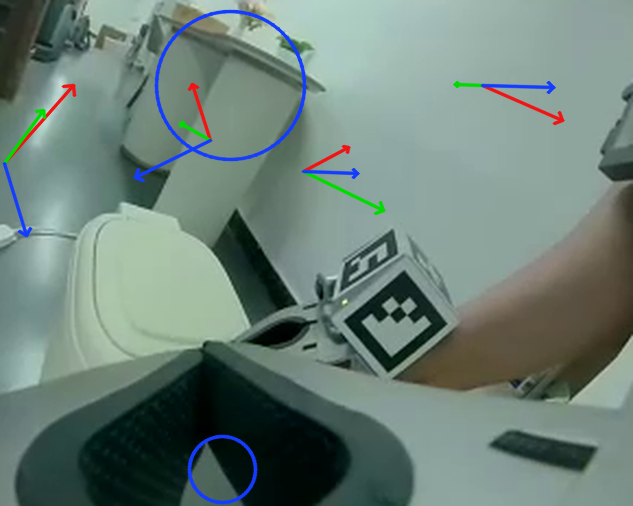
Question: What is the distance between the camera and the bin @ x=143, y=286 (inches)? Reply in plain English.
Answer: Around 13.4 in.

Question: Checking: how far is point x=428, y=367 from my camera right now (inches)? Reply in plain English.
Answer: The camera is 10.8 in from point x=428, y=367.

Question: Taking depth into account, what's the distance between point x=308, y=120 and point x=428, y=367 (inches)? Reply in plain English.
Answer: Looks like 51.6 in.

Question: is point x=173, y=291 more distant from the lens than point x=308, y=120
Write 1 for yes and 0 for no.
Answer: 0

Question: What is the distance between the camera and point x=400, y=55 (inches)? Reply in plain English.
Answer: The depth is 44.1 in.

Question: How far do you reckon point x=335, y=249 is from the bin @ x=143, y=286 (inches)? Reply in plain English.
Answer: Around 36.4 in.

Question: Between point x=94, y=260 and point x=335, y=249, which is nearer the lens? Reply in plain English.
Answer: Looks like point x=94, y=260.

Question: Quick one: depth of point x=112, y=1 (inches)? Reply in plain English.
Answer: It's about 151.7 in away.

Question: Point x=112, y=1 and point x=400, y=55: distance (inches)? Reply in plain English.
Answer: approx 231.9 in

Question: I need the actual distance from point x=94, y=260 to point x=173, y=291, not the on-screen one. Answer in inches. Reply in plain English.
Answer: Approximately 3.9 in.

